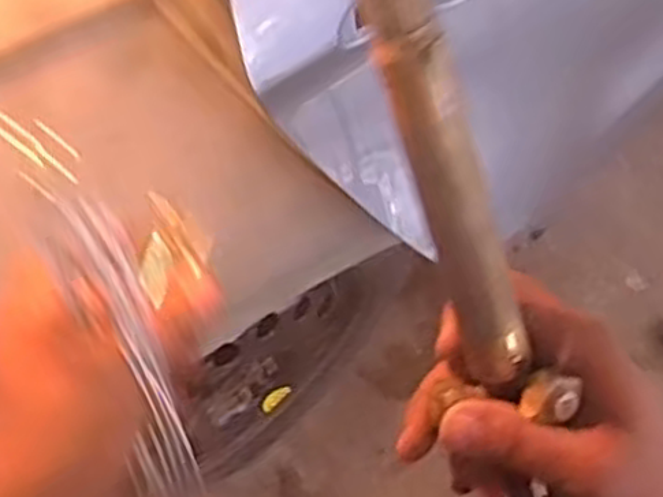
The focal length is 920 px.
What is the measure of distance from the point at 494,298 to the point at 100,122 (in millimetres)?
382

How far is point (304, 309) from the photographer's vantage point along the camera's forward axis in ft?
3.98

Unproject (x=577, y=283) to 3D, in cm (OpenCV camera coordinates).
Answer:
(44.0, 6.2, 164.6)

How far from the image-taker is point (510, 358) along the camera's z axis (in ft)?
1.33

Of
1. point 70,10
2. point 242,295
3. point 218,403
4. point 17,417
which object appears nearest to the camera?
point 17,417

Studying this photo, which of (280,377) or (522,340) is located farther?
(280,377)

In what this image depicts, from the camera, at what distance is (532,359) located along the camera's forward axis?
1.345ft

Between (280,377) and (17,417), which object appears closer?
(17,417)

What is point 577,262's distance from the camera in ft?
5.43

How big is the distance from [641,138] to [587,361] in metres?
1.38

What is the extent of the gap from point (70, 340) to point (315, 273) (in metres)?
0.48

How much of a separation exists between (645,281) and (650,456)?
133.5 centimetres

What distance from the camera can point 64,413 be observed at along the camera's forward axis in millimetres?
345

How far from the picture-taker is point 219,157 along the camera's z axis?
0.76 meters

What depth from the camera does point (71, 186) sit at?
34.2 centimetres

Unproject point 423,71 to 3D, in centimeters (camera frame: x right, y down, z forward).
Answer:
(3.5, -6.7, 34.6)

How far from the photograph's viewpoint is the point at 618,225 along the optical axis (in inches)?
66.52

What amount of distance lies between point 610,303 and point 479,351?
1304 mm

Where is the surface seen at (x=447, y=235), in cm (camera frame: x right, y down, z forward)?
(4.8, -0.5, 37.9)

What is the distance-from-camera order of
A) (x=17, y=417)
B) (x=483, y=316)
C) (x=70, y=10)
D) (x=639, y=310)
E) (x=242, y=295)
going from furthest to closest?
1. (x=639, y=310)
2. (x=242, y=295)
3. (x=70, y=10)
4. (x=483, y=316)
5. (x=17, y=417)

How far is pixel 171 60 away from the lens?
67.8 cm

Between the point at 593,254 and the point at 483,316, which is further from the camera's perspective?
the point at 593,254

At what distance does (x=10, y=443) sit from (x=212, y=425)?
0.99m
